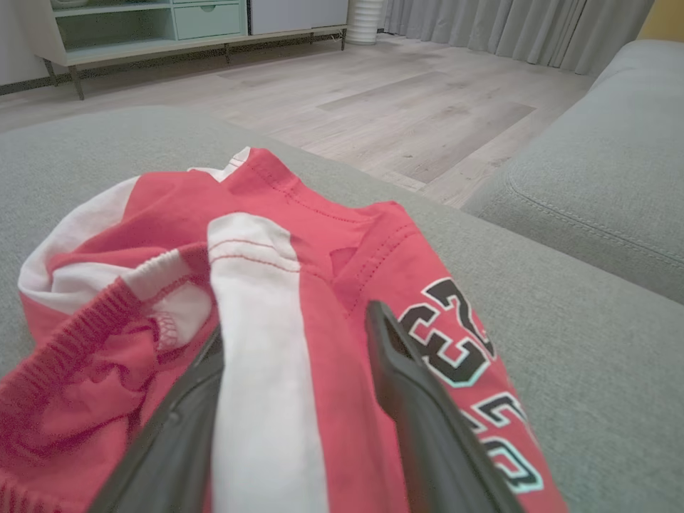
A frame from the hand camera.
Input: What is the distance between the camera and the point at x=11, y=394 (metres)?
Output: 0.08
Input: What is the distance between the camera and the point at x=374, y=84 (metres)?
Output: 2.04
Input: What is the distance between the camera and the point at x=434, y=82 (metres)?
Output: 2.19
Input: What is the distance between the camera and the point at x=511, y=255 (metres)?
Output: 0.23
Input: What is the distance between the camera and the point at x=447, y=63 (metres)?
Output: 2.69
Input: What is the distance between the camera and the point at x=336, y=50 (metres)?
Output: 2.71
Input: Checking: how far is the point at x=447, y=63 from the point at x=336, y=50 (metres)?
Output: 0.80
